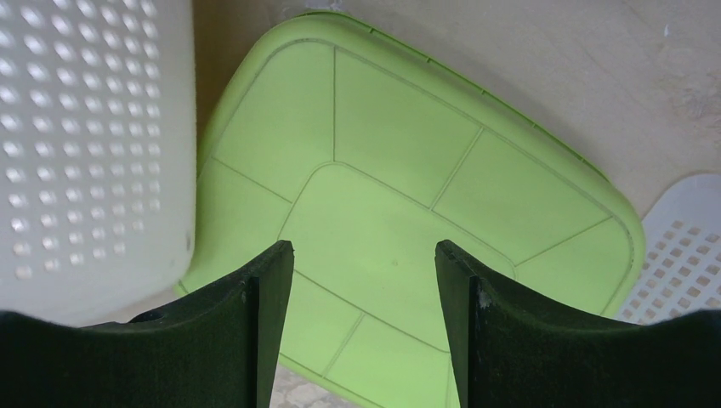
Operator: Left or right of the gripper: the white perforated basket at (99, 80)?
Robot: My answer: left.
Operator: In gripper-forward terms, how far away is the white perforated basket at (99, 80) from the tips?
Robot: Estimated 73 millimetres.
